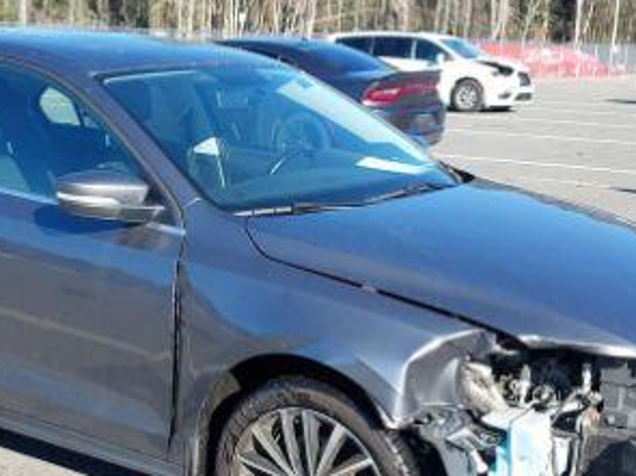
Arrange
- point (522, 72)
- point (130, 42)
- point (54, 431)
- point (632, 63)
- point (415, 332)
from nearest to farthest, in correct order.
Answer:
point (415, 332) < point (54, 431) < point (130, 42) < point (522, 72) < point (632, 63)

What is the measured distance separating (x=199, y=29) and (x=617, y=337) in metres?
74.3

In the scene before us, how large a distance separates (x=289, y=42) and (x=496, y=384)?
12756 mm

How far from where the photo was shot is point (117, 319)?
370cm

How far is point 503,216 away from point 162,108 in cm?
125

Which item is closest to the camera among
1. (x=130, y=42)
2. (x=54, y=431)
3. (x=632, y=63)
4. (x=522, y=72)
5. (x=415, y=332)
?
(x=415, y=332)

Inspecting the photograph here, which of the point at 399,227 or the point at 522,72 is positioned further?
the point at 522,72

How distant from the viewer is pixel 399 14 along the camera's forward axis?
80.2m

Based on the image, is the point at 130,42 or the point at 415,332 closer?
the point at 415,332

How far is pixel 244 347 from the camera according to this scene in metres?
3.43

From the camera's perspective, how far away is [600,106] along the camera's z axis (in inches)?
1134

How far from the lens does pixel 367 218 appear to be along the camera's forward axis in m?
3.78

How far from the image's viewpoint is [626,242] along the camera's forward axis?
4010 mm

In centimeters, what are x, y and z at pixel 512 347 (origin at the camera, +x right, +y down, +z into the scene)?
(54, 31, 328)

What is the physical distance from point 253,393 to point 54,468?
1.32 m

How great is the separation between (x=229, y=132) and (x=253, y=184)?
35cm

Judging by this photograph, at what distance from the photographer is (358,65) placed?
14.9 m

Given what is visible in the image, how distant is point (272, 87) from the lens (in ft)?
15.5

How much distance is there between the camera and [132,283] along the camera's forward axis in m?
3.66

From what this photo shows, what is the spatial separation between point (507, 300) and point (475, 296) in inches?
3.6

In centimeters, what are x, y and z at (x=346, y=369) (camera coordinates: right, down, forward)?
(8, 37, 323)

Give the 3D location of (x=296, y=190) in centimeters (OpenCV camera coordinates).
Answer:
(-8, -16, 399)
